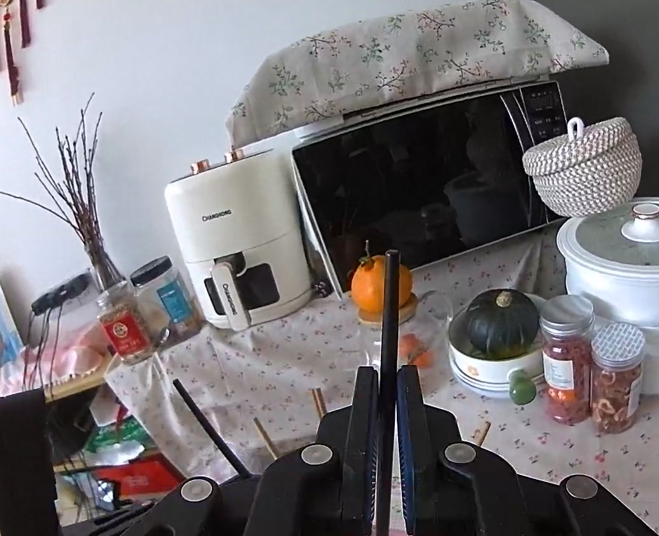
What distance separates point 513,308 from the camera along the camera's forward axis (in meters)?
0.445

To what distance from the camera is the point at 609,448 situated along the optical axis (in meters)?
0.304

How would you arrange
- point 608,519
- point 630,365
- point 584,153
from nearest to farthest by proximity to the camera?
1. point 608,519
2. point 630,365
3. point 584,153

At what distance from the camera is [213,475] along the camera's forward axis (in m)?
0.636

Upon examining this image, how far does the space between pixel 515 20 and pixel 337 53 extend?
0.276 meters

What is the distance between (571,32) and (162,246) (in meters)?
0.956

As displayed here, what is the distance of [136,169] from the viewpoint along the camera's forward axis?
2.795 feet

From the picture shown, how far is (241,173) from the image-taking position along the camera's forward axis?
0.623 meters

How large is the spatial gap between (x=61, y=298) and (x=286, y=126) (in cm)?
83.5

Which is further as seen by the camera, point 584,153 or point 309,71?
point 309,71

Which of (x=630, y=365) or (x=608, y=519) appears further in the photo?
(x=630, y=365)

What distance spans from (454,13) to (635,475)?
2.067 ft

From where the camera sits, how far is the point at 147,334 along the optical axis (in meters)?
0.711

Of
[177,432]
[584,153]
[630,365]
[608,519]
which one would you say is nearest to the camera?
[608,519]

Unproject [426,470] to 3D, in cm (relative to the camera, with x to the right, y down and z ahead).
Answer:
(1.8, 4.1, 7.0)

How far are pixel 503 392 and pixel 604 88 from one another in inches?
25.09

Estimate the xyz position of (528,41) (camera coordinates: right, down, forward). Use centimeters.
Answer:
(28.4, -34.7, 46.1)

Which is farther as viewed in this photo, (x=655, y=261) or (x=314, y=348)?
(x=314, y=348)

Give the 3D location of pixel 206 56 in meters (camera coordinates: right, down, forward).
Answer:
(-0.299, -0.481, 0.780)

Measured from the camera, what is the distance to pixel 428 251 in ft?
1.997

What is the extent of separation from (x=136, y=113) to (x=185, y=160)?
18.1 centimetres

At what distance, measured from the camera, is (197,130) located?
2.731 feet

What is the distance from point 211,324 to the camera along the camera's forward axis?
2.407 ft
